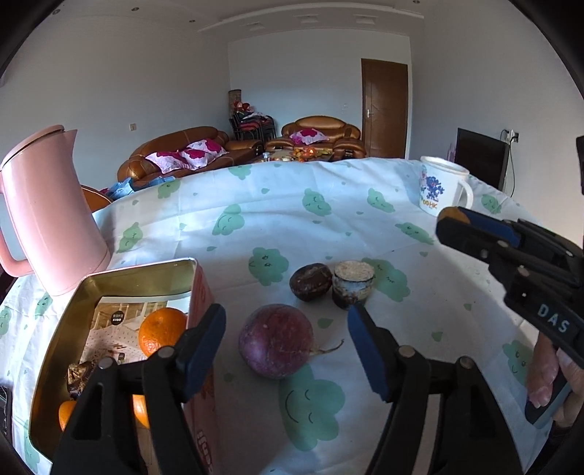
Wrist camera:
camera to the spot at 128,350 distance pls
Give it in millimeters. It's about 151 millimeters away.
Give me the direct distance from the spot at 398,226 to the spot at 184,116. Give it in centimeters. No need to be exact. The distance is about 358 centimeters.
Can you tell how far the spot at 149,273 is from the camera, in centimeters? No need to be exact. Depth: 19 centimeters.
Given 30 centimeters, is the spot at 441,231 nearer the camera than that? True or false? True
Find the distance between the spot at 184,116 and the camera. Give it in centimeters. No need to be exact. Around 272 centimeters.
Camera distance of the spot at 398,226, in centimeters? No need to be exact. Around 30 centimeters.
